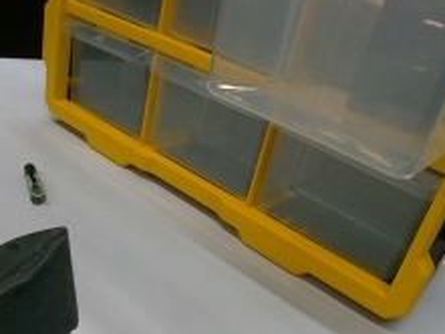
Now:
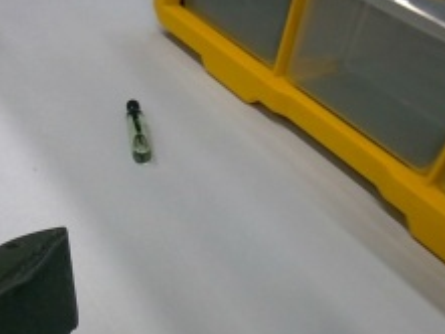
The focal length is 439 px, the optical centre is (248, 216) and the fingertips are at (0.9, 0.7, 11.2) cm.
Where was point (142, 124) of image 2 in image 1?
[37, 178]
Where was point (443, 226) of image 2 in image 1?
[262, 232]
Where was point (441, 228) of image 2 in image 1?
[261, 234]
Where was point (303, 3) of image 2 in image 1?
[155, 94]
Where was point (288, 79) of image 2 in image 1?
[151, 146]
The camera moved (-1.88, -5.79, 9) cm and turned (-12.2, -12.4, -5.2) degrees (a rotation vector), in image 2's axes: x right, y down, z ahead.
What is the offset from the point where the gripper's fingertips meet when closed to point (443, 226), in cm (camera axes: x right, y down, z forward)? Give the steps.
Same point in image 1: (262, 232)
Lens distortion: small
Without the rotation = (262, 232) rotated by (12.2, 12.4, 5.2) degrees = (363, 142)
Shift in y = 142 - 226 = -84 px
Pixels from centre = 142 - 216 = -74 px
Depth = (focal length * move down - pixels from centre * move ahead) / shift = (439 * (-5.79) - (-74) * 9) / (-84) = (-2541.81 - (-666)) / (-84) = -1875.81 / (-84) = 22.3 cm
Right of the camera = (x - centre x) * depth / focal length = (443 - 248) * 22.3 / 439 = 9.9 cm
Down from the camera = (y - centre y) * depth / focal length = (226 - 216) * 22.3 / 439 = 0.5 cm
Offset = (right, down, depth) - fingertips = (9.9, 0.5, 22.3) - (0.9, 0.7, 11.2) = (9.0, -0.2, 11.1) cm
Between the fingers? no
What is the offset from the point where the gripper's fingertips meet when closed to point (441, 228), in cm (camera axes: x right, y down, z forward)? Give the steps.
Same point in image 1: (261, 234)
Lens distortion: small
Without the rotation = (261, 234) rotated by (12.2, 12.4, 5.2) degrees = (362, 144)
Shift in y = 144 - 228 = -84 px
Pixels from centre = 144 - 216 = -72 px
Depth = (focal length * move down - pixels from centre * move ahead) / shift = (439 * (-5.79) - (-72) * 9) / (-84) = (-2541.81 - (-648)) / (-84) = -1893.81 / (-84) = 22.5 cm
Right of the camera = (x - centre x) * depth / focal length = (441 - 248) * 22.5 / 439 = 9.9 cm
Down from the camera = (y - centre y) * depth / focal length = (228 - 216) * 22.5 / 439 = 0.6 cm
Offset = (right, down, depth) - fingertips = (9.9, 0.6, 22.5) - (0.9, 0.7, 11.2) = (9.0, -0.1, 11.3) cm
Between the fingers? no
